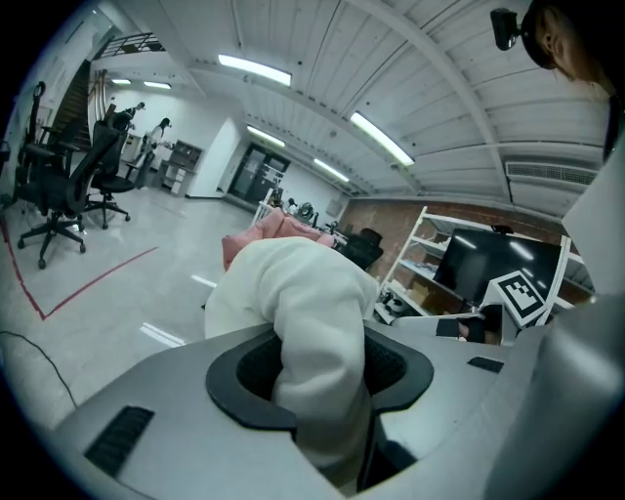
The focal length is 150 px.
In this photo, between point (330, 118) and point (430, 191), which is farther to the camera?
point (430, 191)

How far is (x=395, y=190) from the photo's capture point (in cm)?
403.9

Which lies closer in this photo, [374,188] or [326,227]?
[374,188]

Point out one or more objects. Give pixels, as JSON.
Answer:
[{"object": "cloth", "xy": [304, 312]}]

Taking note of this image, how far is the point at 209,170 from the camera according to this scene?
336.3 centimetres

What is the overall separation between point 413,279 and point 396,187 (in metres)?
2.777

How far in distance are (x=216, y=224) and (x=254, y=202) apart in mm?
2886

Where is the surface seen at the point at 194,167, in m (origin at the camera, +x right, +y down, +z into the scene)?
(-3.027, -2.039, 2.799)

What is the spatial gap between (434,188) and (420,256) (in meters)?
1.737

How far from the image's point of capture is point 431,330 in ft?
0.406

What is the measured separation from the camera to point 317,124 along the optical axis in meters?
2.776

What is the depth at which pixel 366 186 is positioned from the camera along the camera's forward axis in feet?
15.536

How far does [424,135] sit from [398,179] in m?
1.760

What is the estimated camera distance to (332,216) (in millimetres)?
5673

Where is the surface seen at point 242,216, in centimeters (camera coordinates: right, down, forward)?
(-231.9, -103.4, 433.2)

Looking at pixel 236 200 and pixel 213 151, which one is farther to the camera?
pixel 236 200

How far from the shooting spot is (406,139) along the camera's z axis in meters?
1.945

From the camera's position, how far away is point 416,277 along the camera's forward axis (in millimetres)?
2367
